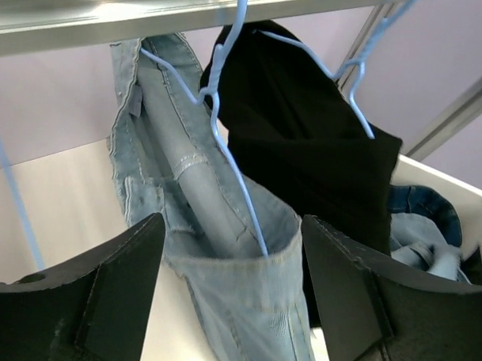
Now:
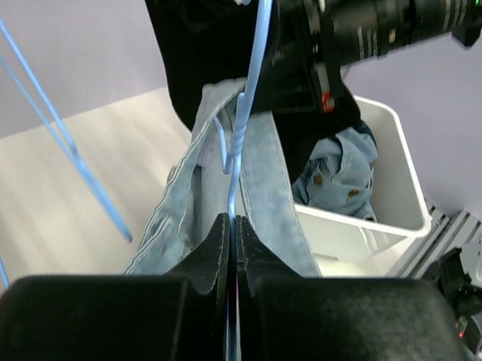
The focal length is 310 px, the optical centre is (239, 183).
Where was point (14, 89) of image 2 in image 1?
[55, 115]
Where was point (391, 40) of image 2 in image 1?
moved
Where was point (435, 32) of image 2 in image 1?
moved
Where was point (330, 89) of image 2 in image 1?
moved
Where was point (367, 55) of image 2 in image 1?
moved
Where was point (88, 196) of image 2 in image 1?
hidden
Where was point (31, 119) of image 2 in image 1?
[72, 140]
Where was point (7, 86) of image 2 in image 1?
[48, 113]
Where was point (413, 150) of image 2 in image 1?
out of view
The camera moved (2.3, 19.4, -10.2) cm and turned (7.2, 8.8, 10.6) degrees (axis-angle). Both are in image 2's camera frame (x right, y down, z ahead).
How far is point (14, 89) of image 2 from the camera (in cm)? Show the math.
In image 1: (55, 115)
Lens distortion: small
Without the rotation = (55, 115) rotated by (-7.2, -8.8, -10.6) degrees = (-20, 192)
Parallax in y = 192 − 89 = 103 px
Pixels from centre = 192 − 183 = 9 px
Depth = (focal length × move down − pixels from centre × move ahead) / parallax = (310 × 19.4 − 9 × (-10.2)) / 103 = (6014 − (-91.8)) / 103 = 6105.8 / 103 = 59.3 cm
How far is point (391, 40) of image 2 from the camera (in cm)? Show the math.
In image 1: it moved, so can't triangulate
Depth by eye ≈ 23.2 cm
